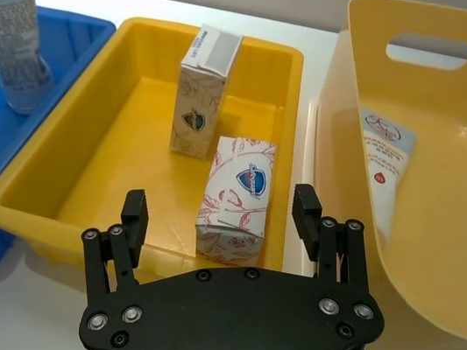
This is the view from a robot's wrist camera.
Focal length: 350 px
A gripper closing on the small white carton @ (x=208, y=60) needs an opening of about 0.03 metres.
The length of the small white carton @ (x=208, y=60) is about 0.11 metres.
